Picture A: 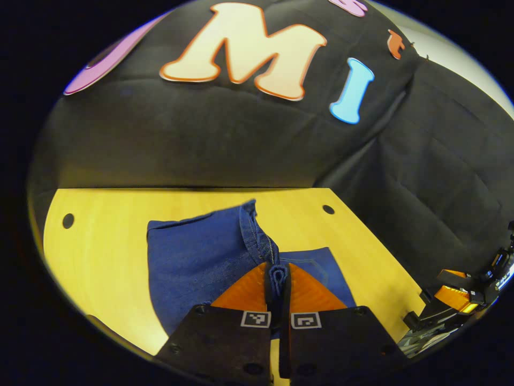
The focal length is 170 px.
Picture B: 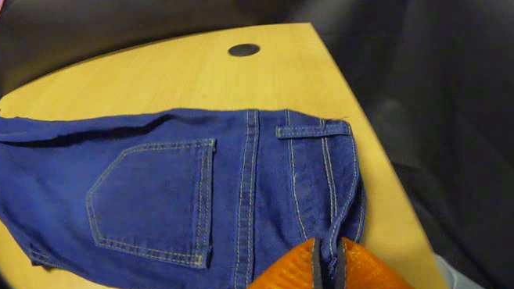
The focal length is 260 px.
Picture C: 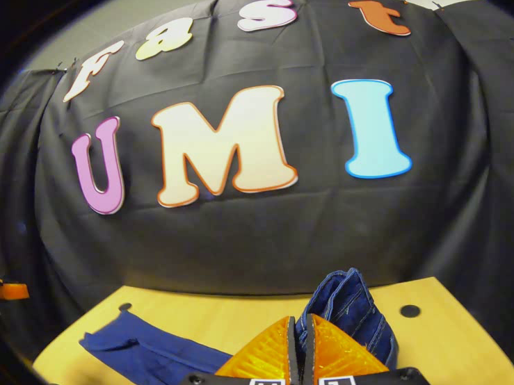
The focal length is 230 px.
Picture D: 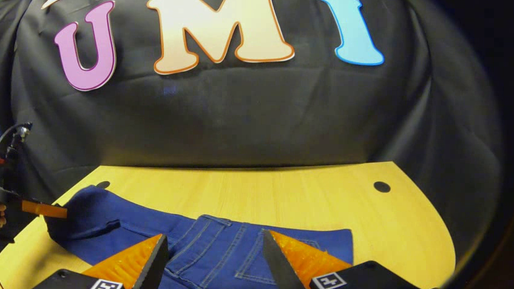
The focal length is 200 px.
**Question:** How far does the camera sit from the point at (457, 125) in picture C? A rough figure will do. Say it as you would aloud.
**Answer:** fifty centimetres

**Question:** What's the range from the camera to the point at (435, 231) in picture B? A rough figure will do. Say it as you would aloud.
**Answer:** fifty-five centimetres

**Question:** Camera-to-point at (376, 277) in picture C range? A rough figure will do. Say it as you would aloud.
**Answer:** fifty-eight centimetres

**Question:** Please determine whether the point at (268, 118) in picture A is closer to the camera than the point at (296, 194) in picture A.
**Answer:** yes

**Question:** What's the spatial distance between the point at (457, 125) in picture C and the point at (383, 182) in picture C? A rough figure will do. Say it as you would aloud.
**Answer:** forty centimetres

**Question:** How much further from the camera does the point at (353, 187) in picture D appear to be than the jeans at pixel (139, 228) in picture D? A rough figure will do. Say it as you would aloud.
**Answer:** twenty centimetres

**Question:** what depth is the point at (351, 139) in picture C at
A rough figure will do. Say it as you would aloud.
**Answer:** fifty-five centimetres

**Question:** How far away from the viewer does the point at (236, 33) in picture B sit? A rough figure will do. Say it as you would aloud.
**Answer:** fifty centimetres

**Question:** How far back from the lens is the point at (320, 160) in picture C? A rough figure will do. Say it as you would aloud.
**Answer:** fifty-six centimetres

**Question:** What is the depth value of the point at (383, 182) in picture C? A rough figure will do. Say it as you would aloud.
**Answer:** fifty-four centimetres

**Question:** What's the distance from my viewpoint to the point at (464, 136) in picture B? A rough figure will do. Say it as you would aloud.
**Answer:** forty-five centimetres

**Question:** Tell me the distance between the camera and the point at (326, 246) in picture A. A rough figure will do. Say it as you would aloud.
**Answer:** forty-three centimetres

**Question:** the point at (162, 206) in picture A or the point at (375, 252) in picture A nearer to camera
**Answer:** the point at (162, 206) in picture A

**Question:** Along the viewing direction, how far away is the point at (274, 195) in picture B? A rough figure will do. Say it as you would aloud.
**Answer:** twenty centimetres

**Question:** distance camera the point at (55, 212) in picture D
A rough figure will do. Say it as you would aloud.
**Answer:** twenty-six centimetres

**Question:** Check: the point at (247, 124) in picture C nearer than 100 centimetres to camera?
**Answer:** yes

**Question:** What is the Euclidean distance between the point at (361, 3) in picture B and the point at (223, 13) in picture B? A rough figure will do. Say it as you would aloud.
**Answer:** thirty-five centimetres

